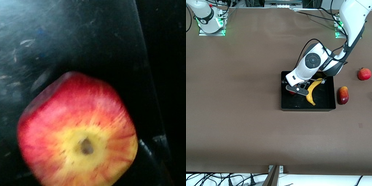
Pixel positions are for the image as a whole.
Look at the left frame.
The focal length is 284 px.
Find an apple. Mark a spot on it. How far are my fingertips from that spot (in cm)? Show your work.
Where the fingertips would meet: at (79, 166), depth ≈ 16.4 cm
Apple: at (77, 138), depth ≈ 14.9 cm
Forward = object depth - fingertip depth = 14.9 - 16.4 = -1.5 cm
Right of the fingertips ≈ 0.0 cm
Down from the fingertips ≈ -2.1 cm
Total distance = √(forward² + right² + down²) = √((-1.5)² + 0.0² + (-2.1)²) = 2.6 cm
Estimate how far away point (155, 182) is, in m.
0.233
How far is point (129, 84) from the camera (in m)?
0.218
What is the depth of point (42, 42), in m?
0.202
